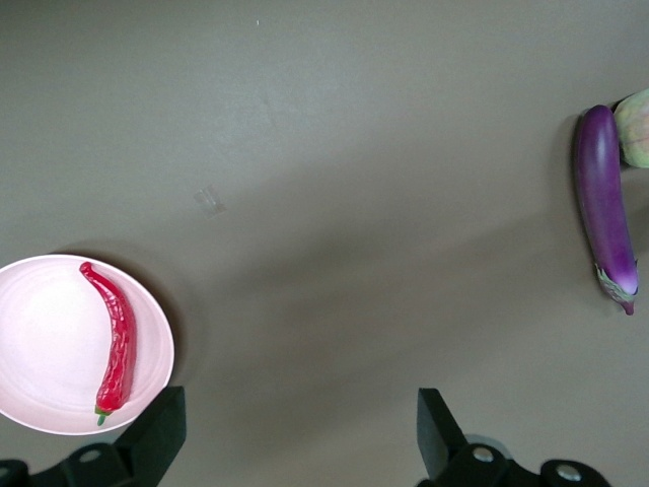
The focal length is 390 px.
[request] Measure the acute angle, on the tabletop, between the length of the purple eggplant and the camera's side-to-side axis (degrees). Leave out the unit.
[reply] 71
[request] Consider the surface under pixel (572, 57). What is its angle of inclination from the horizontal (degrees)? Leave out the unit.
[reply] 0
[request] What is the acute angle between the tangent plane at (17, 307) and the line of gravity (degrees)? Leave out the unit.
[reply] 80
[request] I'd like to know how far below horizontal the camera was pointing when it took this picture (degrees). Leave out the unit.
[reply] 75
